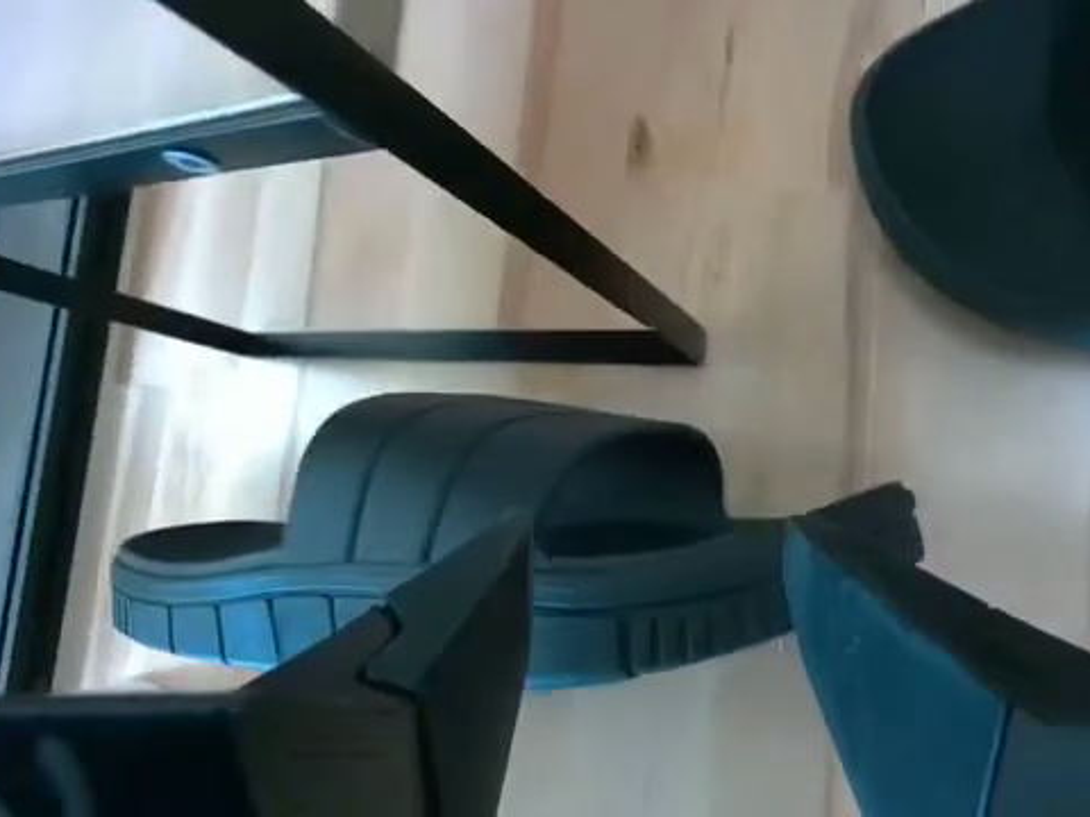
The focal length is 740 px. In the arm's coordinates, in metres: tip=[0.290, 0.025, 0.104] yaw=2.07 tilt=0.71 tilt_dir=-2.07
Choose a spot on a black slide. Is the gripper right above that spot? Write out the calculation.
Black slide: pixel (657, 570)
Spot straight below the gripper: (691, 548)
Error right in the image: about -0.006 m
Error up in the image: about -0.004 m
Image right, in the arm's axes = (cos(yaw), sin(yaw)) = (cos(2.07), sin(2.07)) = (-0.479, 0.878)
Image up, in the arm's axes = (-sin(yaw), cos(yaw)) = (-0.878, -0.479)
Move = error right * image right + error up * image up = -0.006 * (-0.479, 0.878) + (-0.004) * (-0.878, -0.479) = (0.006, -0.003) m
Target = tip + move = (0.290, 0.025) + (0.006, -0.003) = (0.296, 0.022) m
Distance to move = sqrt(0.006^2 + (-0.003)^2) = 0.007 m
Lined up (within 0.02 m)? 0.007 < 0.02, so yes
